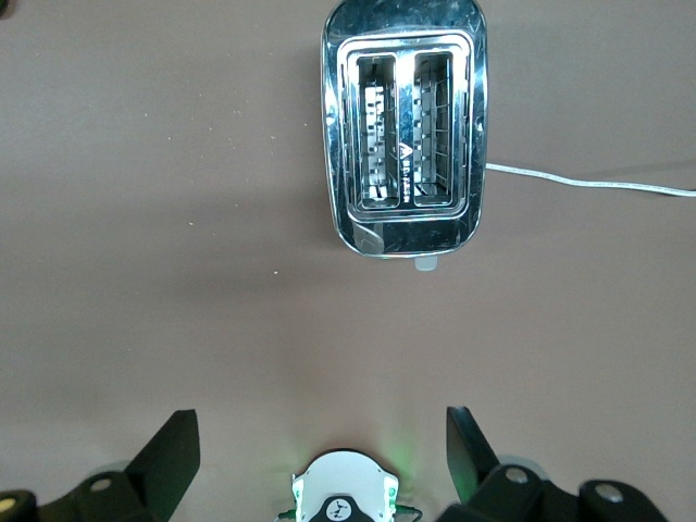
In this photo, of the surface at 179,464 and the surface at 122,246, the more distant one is the surface at 122,246.
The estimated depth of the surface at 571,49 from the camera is 53.0cm.
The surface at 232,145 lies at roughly 57.8cm from the camera.
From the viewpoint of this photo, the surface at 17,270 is 64.3cm away.
